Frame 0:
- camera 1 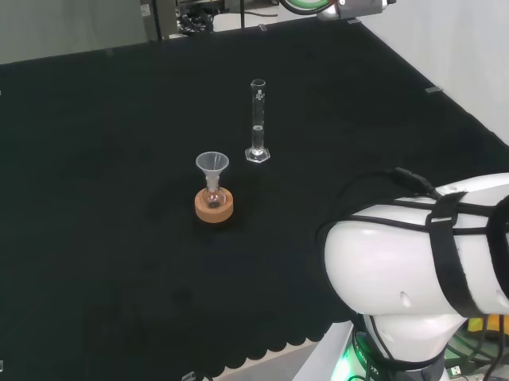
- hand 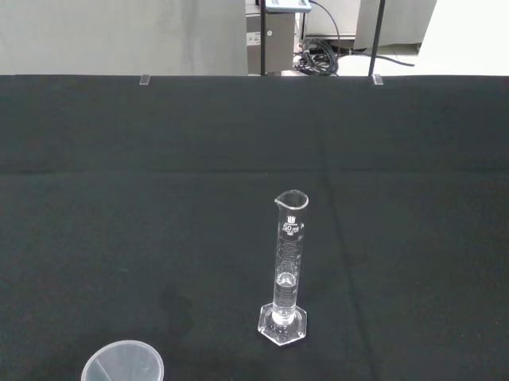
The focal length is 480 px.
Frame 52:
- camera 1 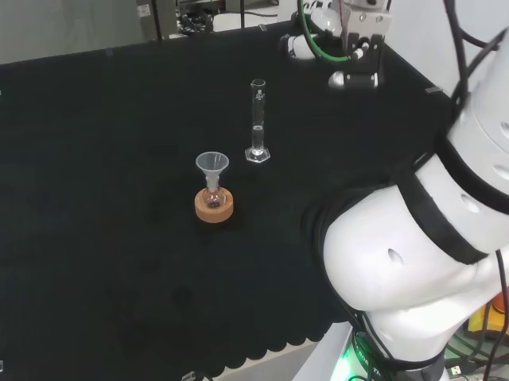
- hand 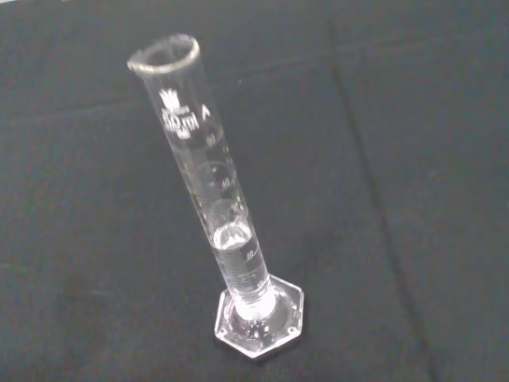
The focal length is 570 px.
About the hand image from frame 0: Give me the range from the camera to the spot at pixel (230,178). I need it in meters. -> about 0.783 metres
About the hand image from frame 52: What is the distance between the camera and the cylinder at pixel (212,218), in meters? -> about 0.296 metres
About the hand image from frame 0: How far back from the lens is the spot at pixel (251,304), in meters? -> about 0.597 metres
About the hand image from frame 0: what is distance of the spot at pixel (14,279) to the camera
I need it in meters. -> about 0.618 metres
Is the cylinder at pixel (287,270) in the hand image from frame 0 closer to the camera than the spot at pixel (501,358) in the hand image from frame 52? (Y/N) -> N
